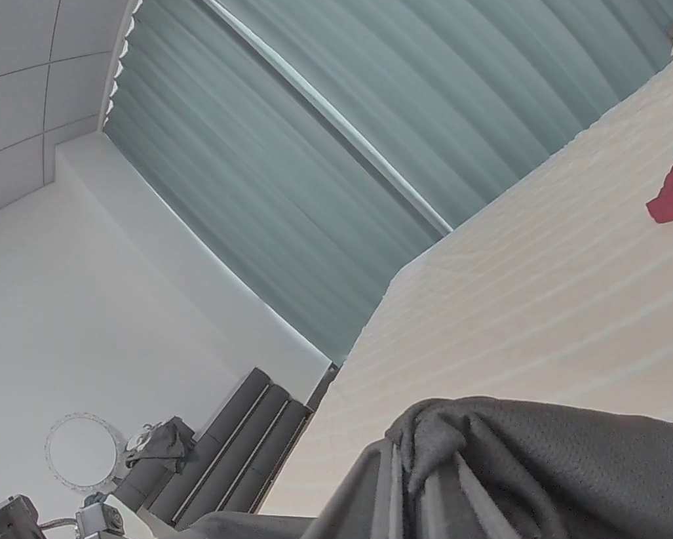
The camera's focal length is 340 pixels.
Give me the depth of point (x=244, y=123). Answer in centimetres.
197.2 cm.
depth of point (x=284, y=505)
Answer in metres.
0.727 m.
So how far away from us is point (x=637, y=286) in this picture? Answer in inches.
13.8 in.
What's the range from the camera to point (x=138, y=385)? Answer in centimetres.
217.3 cm.
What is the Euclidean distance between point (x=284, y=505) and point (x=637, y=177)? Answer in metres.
1.081 m.
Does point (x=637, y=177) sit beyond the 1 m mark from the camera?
No.
